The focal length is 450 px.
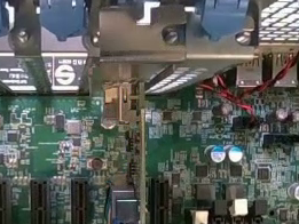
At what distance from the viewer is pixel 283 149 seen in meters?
0.250

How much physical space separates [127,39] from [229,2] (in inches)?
1.09

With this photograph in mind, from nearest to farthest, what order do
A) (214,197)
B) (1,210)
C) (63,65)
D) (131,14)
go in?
(131,14) → (63,65) → (1,210) → (214,197)

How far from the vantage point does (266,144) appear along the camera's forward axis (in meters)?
0.245

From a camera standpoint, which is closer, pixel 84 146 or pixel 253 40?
pixel 253 40

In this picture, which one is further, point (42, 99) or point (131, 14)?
point (42, 99)

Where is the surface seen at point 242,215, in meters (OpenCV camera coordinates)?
(0.046, 0.053, 0.231)

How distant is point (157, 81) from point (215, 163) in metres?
0.087

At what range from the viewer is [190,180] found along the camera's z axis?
24.1 centimetres

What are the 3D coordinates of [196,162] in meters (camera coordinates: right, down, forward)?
(0.024, 0.027, 0.242)

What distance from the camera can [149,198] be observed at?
0.234 metres

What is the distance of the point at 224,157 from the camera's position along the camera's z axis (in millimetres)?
235

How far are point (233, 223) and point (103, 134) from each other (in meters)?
0.082

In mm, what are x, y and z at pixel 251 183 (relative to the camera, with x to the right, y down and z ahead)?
(53, 38, 246)

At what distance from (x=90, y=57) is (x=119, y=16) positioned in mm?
14

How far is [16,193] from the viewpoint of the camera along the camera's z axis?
22.4cm

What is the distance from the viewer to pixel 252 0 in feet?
0.417

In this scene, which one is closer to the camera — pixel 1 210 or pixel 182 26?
pixel 182 26

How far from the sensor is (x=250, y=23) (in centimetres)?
13.4

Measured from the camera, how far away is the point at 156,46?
0.421ft

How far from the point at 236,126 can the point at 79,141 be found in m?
0.081

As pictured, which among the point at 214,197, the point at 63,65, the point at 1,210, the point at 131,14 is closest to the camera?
the point at 131,14

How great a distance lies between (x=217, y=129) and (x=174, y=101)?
27 mm
